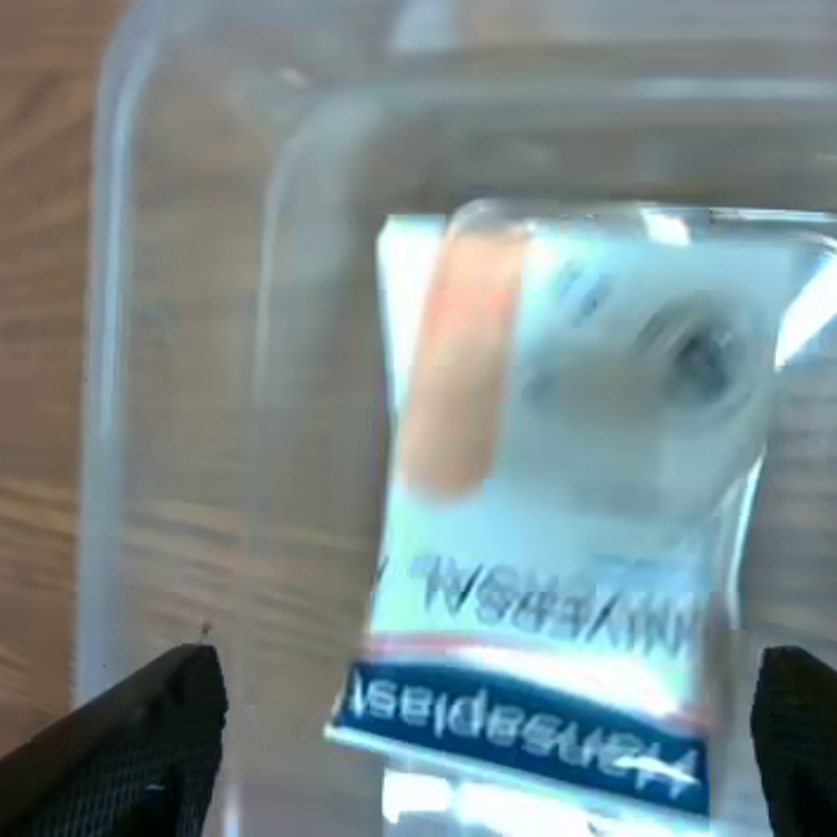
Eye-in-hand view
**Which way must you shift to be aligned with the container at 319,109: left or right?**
Left, that's it.

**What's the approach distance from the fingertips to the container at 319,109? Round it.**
14 cm from the fingertips.

